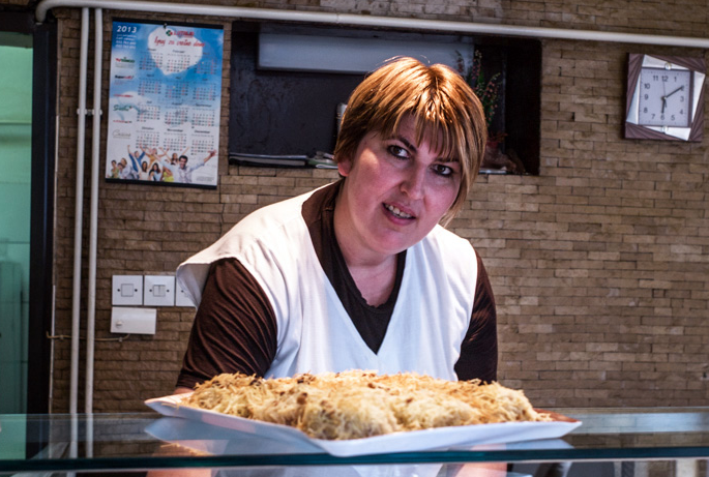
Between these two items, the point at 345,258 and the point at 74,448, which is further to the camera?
the point at 345,258

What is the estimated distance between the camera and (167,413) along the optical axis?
44.5 inches

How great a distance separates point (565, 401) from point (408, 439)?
318 cm

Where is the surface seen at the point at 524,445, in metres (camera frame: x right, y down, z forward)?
(0.19, 0.24, 1.00)

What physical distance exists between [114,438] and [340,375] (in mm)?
304

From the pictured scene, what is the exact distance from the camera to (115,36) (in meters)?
3.68

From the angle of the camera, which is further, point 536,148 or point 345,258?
point 536,148

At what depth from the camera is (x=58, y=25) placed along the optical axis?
3.67m

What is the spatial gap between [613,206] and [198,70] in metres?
1.92

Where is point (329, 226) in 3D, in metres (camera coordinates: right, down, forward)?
(-0.05, -0.02, 1.65)

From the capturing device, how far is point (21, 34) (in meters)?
3.73

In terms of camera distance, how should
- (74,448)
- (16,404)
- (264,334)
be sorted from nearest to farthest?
(74,448)
(264,334)
(16,404)

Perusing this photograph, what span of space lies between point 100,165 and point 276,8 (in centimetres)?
99

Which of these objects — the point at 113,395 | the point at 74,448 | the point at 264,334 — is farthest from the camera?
the point at 113,395

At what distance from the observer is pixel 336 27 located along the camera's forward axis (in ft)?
12.6

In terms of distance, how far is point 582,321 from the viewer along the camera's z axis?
12.9ft

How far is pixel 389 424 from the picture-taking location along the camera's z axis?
3.12 ft

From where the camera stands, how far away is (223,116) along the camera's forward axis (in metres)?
3.77

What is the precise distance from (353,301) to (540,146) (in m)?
2.54

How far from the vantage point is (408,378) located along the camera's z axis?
1.16 m

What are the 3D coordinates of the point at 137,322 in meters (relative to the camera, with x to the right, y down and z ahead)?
(-0.90, 0.35, 3.65)

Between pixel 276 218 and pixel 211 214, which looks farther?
pixel 211 214

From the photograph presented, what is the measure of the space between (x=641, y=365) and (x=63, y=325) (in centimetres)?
253
